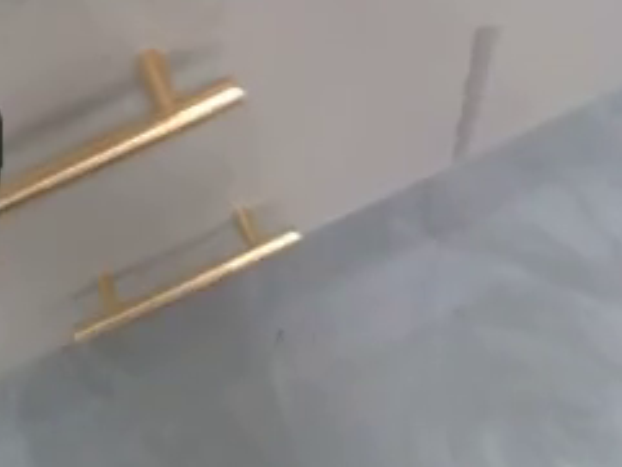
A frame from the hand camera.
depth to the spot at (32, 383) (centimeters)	76.1
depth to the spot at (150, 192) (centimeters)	47.4
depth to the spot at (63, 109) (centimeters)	35.6
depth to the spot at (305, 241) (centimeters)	75.3
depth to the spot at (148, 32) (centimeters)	33.7
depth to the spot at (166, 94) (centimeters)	36.9
